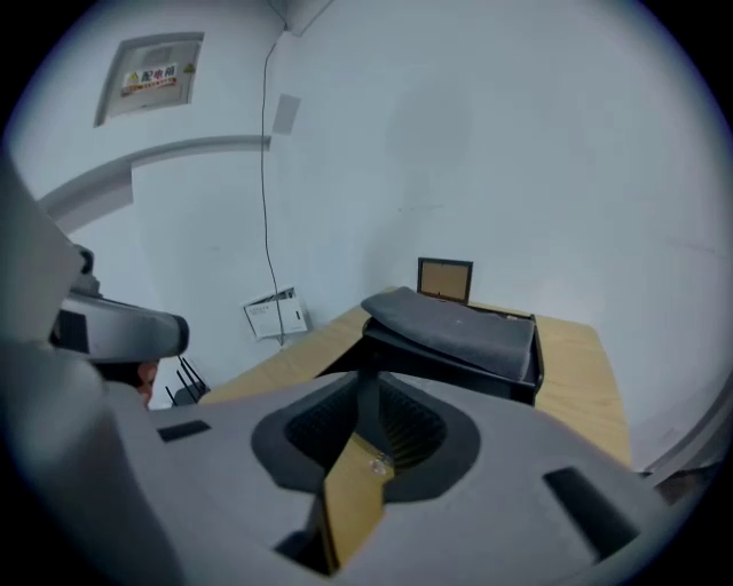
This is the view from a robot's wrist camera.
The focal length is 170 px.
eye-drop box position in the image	Can't see any eye-drop box
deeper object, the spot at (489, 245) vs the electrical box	electrical box
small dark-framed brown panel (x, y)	(444, 279)
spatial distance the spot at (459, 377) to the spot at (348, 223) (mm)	594
